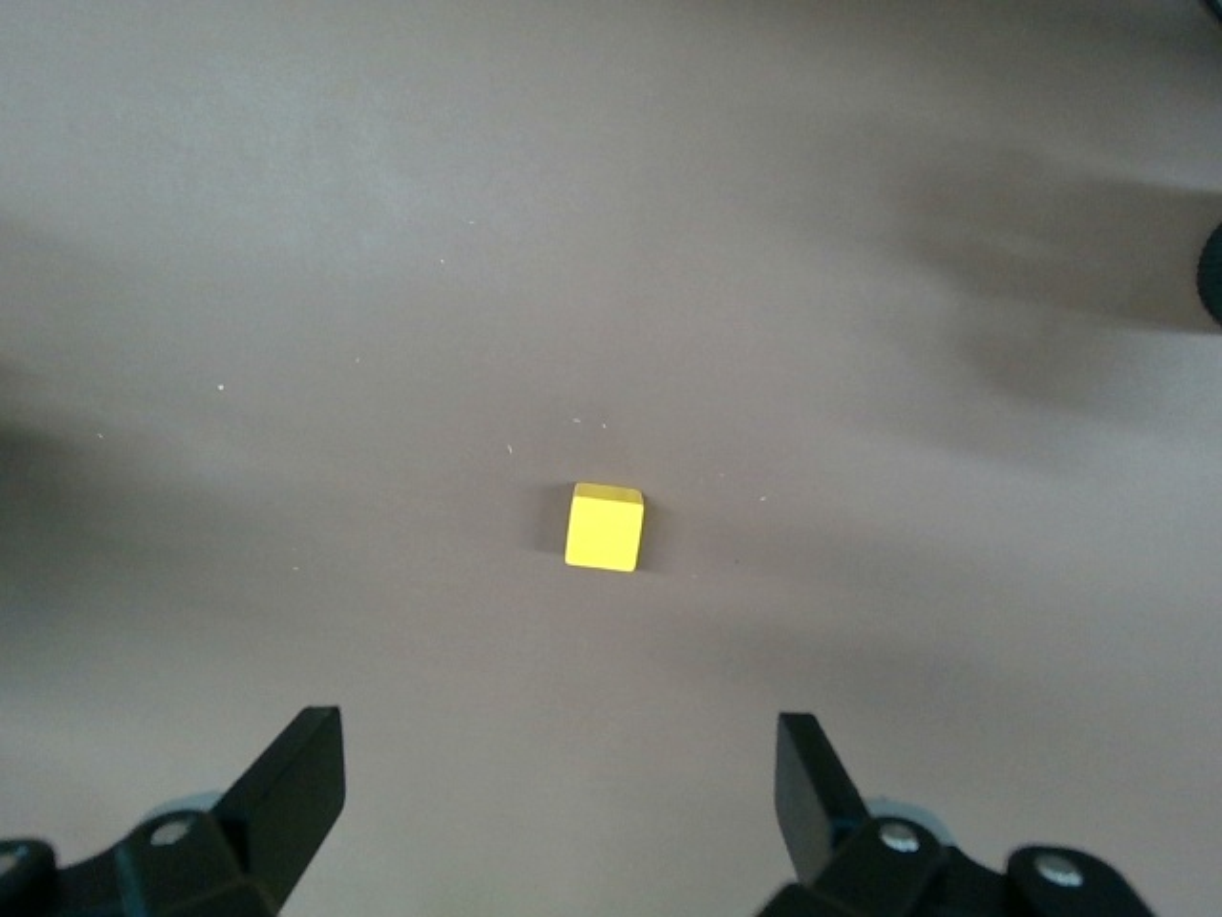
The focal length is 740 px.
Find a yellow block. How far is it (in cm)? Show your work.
Location: (608, 514)
Opposite edges: (600, 568), (610, 485)
Span in pixels = sqrt((610 - 600)**2 + (568 - 485)**2) = 84 px
Real span ~ 6.1 cm
Depth = focal length * real span / span in pixels = 740 * 6.1 / 84 = 53.7 cm
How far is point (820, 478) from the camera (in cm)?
55.6
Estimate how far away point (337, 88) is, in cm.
51.2
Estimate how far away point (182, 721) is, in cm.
60.1
